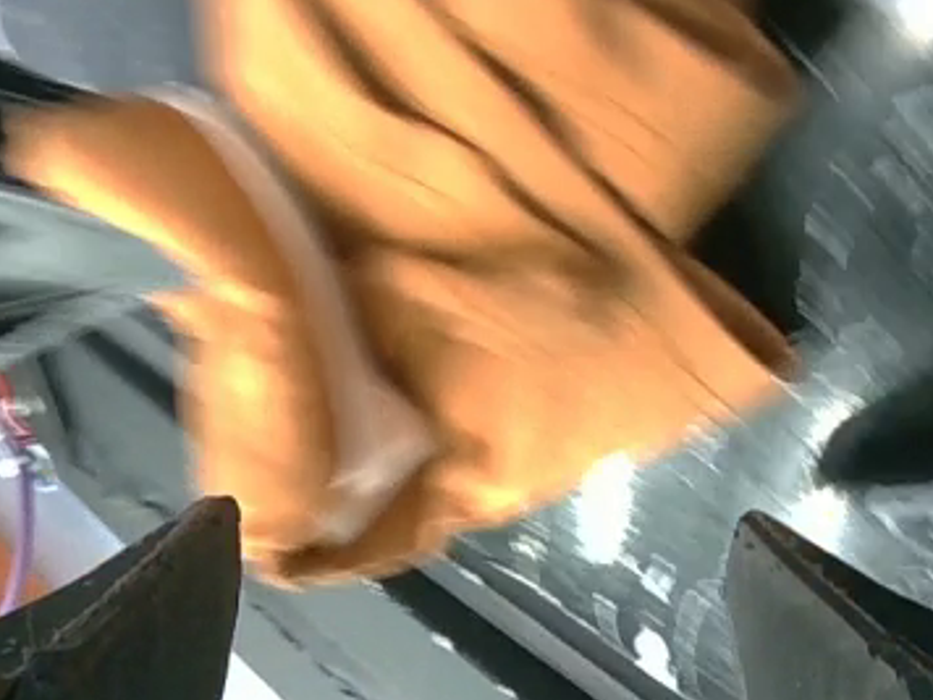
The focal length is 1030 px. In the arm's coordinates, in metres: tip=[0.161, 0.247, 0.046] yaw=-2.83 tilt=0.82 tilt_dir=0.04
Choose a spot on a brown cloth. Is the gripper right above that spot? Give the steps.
Brown cloth: pixel (496, 72)
Spot straight below the gripper: (591, 448)
Offset right in the picture ≈ -0.008 m
Offset up in the picture ≈ 0.063 m
Picture right, in the arm's axes = (cos(yaw), sin(yaw)) = (cos(-2.83), sin(-2.83)) = (-0.952, -0.307)
Picture up, in the arm's axes = (-sin(yaw), cos(yaw)) = (0.307, -0.952)
Move = offset right × picture right + offset up × picture up = -0.008 × (-0.952, -0.307) + 0.063 × (0.307, -0.952) = (0.027, -0.058) m
New position = tip + move = (0.161, 0.247) + (0.027, -0.058) = (0.188, 0.189) m
Length of the move = √(0.027² + (-0.058)²) = 0.064 m
Lined up (within 0.02 m)? 0.064 ≥ 0.02, so no
